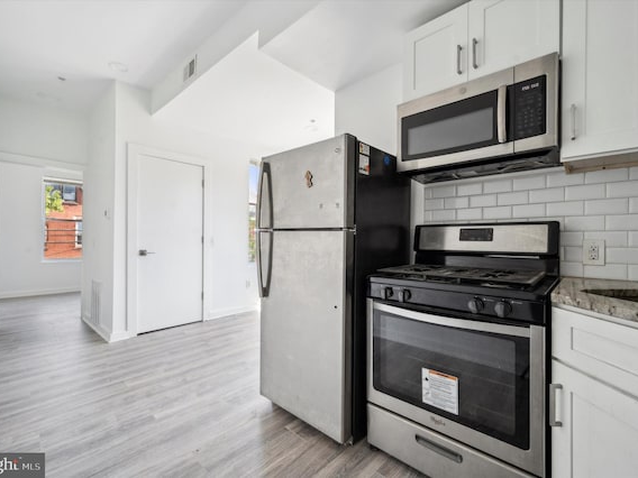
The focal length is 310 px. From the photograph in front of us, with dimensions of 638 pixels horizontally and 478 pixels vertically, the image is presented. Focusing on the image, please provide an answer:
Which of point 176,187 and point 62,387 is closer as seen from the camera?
point 62,387

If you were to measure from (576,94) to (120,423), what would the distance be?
292 centimetres

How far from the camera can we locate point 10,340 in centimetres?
353

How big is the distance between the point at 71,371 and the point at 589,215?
12.5 ft

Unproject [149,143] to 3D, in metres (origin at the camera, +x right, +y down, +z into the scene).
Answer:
(-1.98, -1.13, 3.75)

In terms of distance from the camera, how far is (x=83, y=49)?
2969 millimetres

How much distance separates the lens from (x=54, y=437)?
5.91ft

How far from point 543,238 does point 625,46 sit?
842mm

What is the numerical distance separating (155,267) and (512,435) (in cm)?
375

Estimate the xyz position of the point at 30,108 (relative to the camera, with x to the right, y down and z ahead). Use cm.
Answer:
(-368, -167, 412)

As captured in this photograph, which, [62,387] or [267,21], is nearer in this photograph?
[267,21]

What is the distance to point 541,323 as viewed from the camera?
1116 mm

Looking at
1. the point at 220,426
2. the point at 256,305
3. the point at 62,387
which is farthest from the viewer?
the point at 256,305

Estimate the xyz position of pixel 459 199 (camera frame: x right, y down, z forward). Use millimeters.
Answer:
(891, -251, 1954)

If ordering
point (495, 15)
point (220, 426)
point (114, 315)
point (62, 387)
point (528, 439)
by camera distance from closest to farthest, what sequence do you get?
point (528, 439)
point (495, 15)
point (220, 426)
point (62, 387)
point (114, 315)

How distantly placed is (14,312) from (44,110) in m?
3.04

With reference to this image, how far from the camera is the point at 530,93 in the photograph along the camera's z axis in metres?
1.37

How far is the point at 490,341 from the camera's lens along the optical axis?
123 cm

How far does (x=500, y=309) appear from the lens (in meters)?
1.18

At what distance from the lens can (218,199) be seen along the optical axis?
4.39m

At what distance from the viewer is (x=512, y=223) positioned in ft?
5.55

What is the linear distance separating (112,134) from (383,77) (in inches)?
120

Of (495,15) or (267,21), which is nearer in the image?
(495,15)
